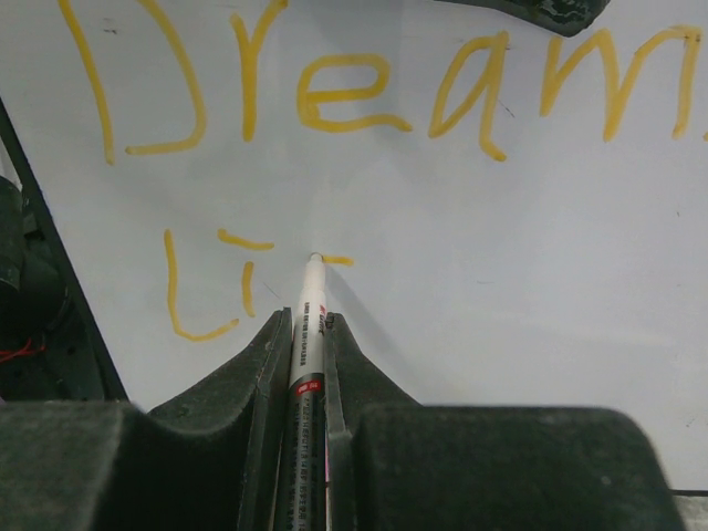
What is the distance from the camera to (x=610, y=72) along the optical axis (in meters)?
0.152

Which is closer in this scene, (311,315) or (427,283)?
(311,315)

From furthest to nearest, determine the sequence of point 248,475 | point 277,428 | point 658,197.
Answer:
point 658,197 > point 277,428 > point 248,475

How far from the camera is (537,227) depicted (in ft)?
0.612

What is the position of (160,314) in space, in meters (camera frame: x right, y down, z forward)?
(-0.087, 0.022, 0.212)

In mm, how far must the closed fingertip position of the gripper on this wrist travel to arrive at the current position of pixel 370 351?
84

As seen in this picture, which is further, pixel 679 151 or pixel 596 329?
pixel 596 329

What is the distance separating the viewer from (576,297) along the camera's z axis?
0.682 feet

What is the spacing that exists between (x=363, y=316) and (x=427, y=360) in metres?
0.041

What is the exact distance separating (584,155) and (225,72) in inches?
4.88

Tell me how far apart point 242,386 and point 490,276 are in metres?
0.137

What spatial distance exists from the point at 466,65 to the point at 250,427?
0.127 meters

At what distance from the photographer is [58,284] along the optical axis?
336mm

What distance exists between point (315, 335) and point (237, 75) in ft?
0.282

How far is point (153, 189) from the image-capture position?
0.569 feet

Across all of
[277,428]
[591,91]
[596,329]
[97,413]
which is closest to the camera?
[97,413]

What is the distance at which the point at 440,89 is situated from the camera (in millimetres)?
155

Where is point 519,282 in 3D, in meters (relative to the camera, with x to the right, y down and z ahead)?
(0.068, 0.007, 0.203)

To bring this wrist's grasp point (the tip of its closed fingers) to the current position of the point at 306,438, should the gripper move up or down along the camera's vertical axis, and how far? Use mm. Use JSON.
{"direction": "down", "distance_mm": 18}

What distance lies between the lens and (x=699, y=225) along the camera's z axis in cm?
18.7

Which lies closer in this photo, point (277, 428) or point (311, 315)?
point (277, 428)

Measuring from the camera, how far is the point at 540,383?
24.1 cm

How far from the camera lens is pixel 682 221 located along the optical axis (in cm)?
18.6

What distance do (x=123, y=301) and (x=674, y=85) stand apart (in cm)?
22.1

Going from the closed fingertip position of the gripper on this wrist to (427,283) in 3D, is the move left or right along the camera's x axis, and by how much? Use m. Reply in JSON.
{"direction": "right", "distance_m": 0.045}

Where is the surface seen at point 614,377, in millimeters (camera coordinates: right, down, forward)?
(126, 55, 239)

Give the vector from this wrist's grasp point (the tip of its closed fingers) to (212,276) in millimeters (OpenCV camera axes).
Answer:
(-45, -14, 51)
